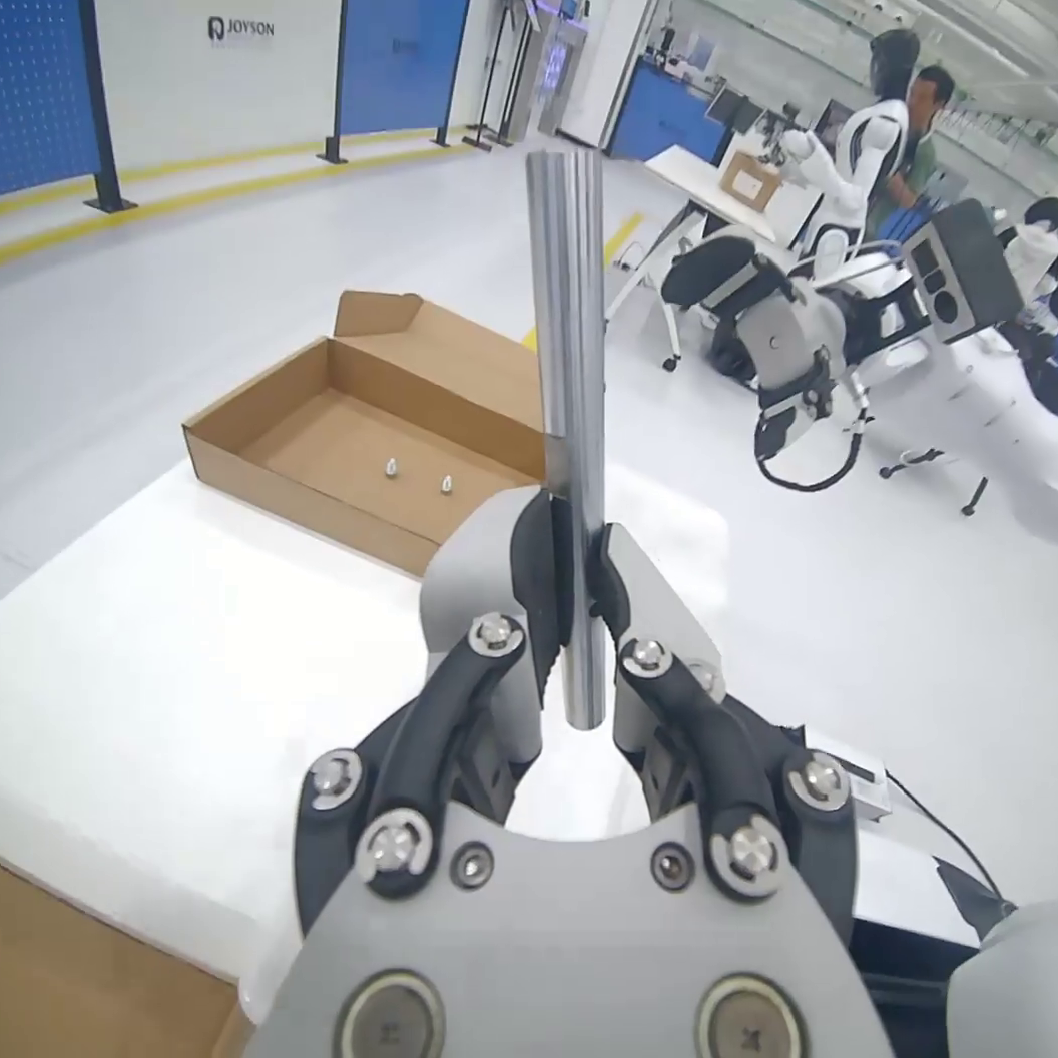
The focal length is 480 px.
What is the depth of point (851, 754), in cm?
116.5
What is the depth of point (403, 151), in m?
3.30
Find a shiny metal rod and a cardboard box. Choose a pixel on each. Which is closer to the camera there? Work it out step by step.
Shiny metal rod: pixel (564, 181), depth ≈ 8.7 cm
Cardboard box: pixel (750, 181), depth ≈ 238.3 cm
Compare the depths: 8.7 < 238.3
Closer: shiny metal rod
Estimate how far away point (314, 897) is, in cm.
6.0
